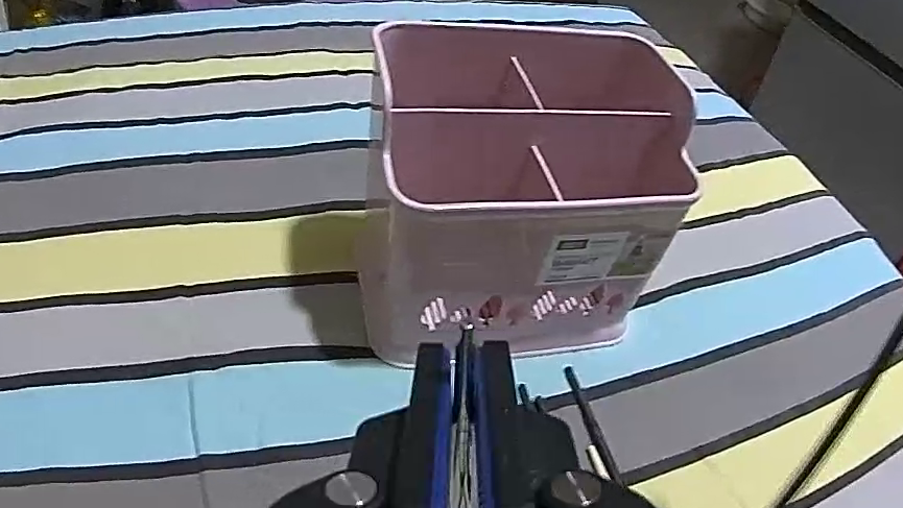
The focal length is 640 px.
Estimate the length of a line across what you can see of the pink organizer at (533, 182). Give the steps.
True size ≈ 16.9 cm
Edges: (524, 353), (535, 26)
Apparent size = sqrt((535 - 524)^2 + (353 - 26)^2) = 327 px
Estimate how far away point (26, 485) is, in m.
0.224
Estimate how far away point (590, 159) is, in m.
0.311
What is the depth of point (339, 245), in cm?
36.9
